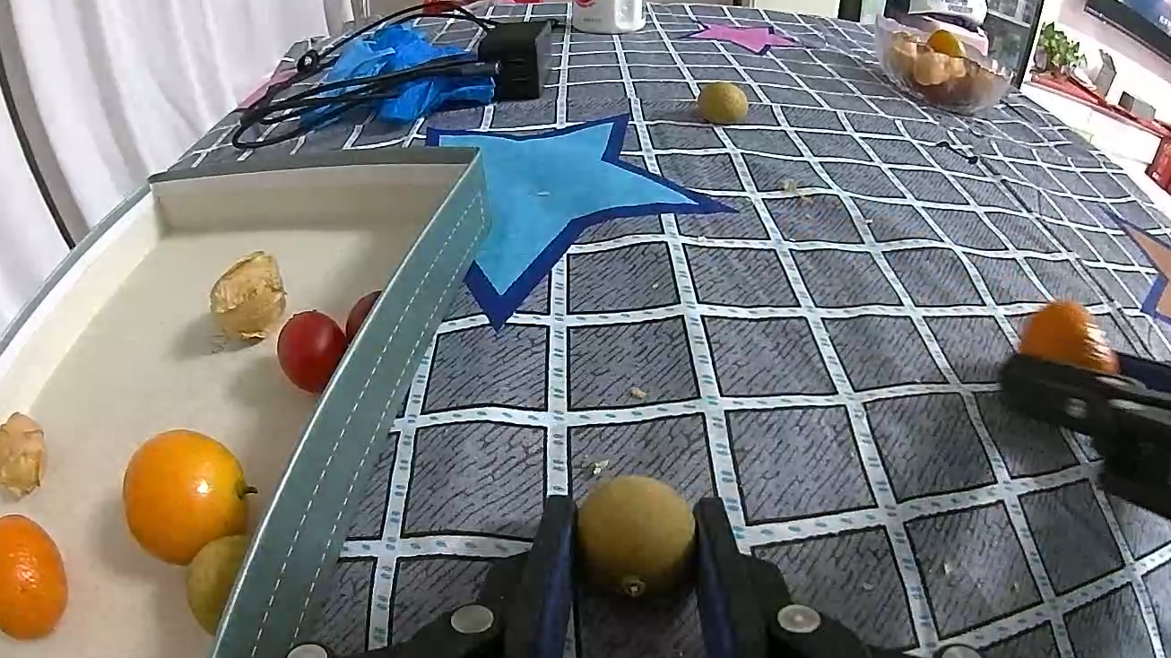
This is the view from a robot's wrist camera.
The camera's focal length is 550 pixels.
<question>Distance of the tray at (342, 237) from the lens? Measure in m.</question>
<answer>Approx. 0.202 metres.</answer>
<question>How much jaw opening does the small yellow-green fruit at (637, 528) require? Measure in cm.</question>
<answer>Approx. 2.3 centimetres.</answer>
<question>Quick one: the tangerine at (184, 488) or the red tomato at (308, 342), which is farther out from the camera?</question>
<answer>The red tomato.</answer>
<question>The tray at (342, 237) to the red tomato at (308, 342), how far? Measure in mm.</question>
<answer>Approx. 86 millimetres.</answer>
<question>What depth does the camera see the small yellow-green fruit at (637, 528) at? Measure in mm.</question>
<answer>Approx. 105 millimetres.</answer>
